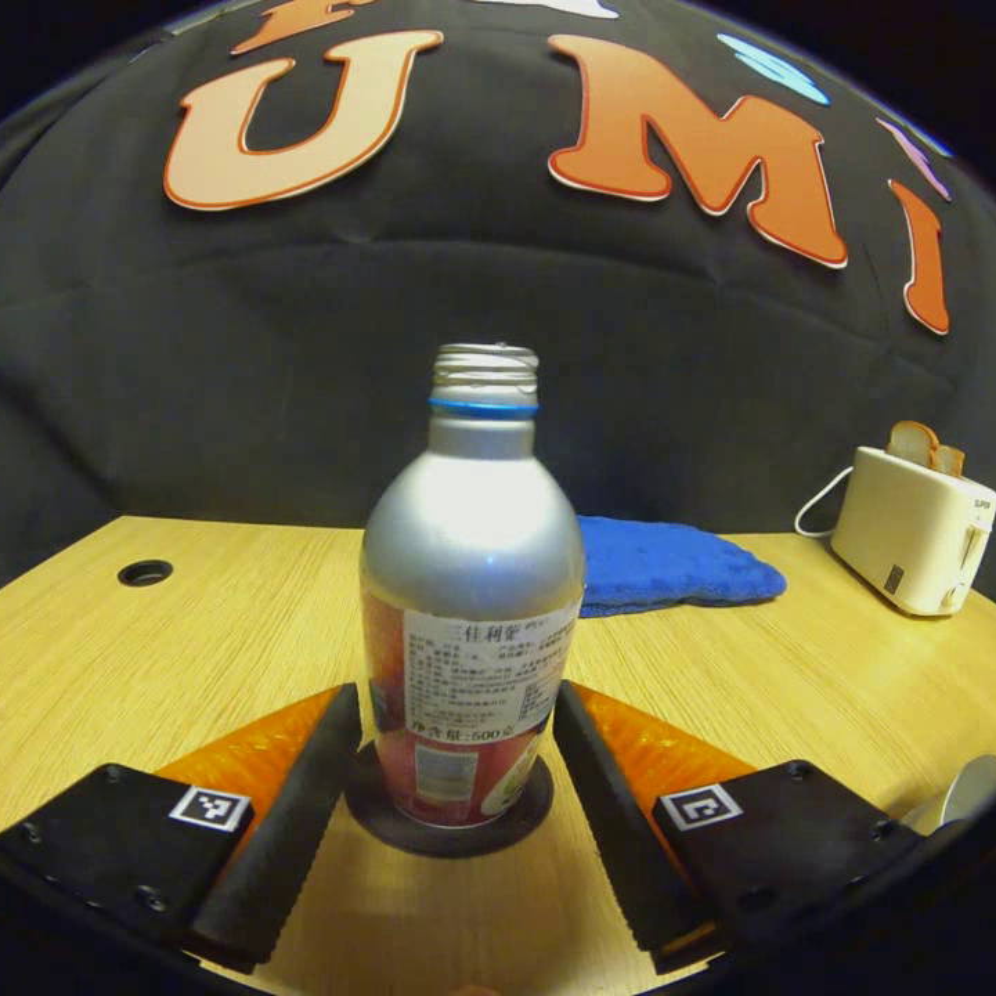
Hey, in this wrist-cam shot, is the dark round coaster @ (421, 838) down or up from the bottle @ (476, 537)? down
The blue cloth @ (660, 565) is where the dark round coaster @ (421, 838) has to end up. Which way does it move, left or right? right
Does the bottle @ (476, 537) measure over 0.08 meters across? no
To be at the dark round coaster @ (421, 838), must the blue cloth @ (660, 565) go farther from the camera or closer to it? closer
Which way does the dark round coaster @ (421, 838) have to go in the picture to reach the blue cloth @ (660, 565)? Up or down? up
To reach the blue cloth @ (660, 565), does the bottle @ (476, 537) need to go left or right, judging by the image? right
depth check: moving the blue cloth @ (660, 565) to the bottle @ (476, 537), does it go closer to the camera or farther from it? closer
